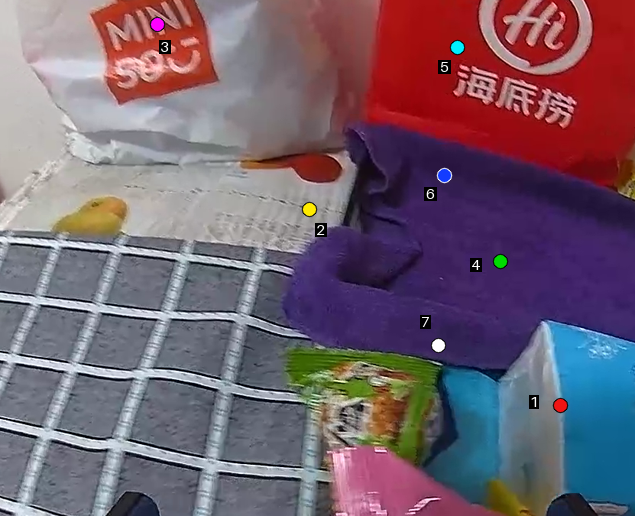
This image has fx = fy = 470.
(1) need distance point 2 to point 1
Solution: Roughly 22.2 cm.
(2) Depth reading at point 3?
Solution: Roughly 29.6 cm.
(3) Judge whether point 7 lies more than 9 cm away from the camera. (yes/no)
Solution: Yes.
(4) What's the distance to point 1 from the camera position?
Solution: Roughly 14.9 cm.
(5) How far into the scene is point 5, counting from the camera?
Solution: Roughly 31.9 cm.
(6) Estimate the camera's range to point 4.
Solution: Roughly 29.8 cm.
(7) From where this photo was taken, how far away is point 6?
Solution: Roughly 36.6 cm.
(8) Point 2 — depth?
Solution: Roughly 33.1 cm.
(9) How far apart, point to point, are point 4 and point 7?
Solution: Roughly 11.5 cm.
